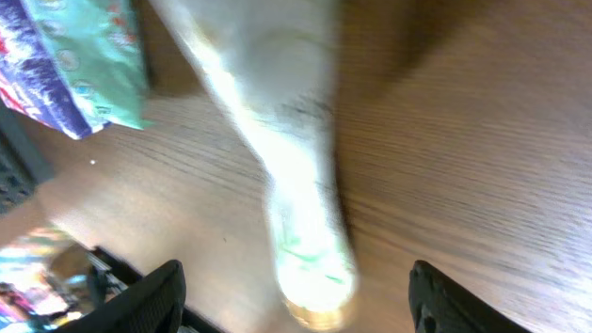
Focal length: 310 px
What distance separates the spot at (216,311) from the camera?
17.5 in or so.
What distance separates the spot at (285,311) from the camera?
12.0 in or so.
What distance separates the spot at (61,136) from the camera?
17.5 in or so.
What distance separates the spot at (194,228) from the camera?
13.1 in or so.
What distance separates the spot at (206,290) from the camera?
16.5 in or so.
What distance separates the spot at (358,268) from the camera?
8.1 in or so.
